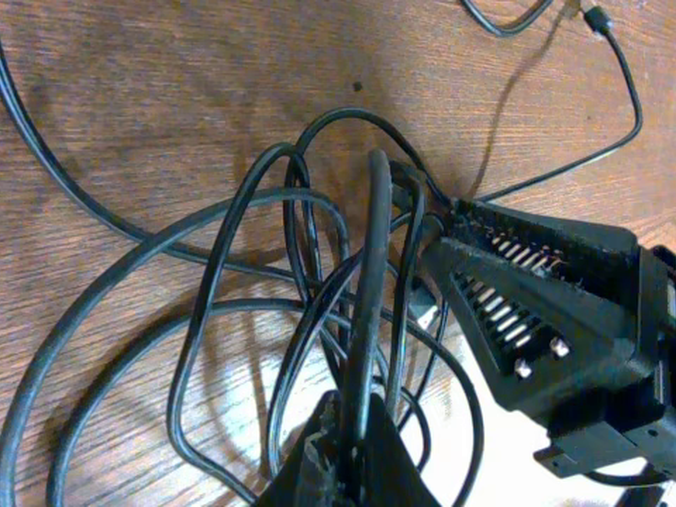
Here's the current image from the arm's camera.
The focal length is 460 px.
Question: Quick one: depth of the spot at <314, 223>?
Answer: About 164 mm

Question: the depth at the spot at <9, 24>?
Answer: About 105 mm

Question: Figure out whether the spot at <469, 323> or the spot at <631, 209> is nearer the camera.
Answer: The spot at <469, 323>

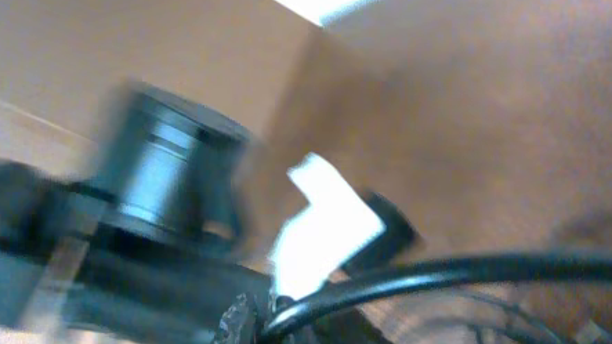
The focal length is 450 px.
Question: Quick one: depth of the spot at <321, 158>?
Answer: About 592 mm

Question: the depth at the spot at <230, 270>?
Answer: About 230 mm

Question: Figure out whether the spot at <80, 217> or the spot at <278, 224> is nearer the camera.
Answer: The spot at <80, 217>

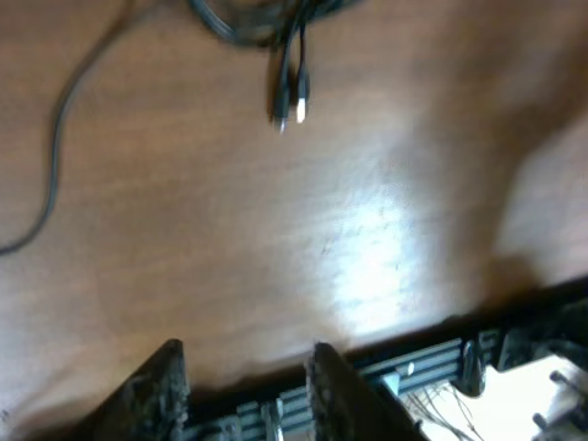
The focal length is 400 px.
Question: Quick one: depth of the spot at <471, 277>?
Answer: About 437 mm

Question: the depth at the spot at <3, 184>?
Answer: About 235 mm

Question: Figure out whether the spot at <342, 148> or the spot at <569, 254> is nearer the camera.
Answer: The spot at <342, 148>

